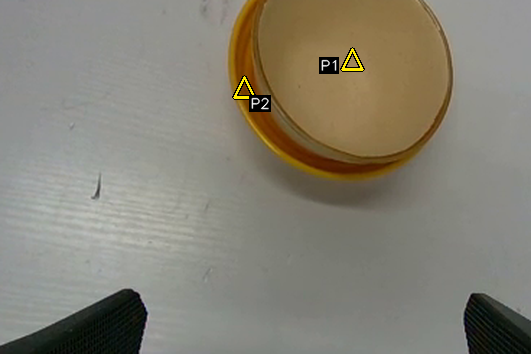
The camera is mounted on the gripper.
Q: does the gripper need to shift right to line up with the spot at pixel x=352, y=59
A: yep
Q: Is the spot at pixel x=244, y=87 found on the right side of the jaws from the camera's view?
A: nope
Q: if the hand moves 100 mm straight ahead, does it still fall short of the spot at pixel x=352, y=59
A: yep
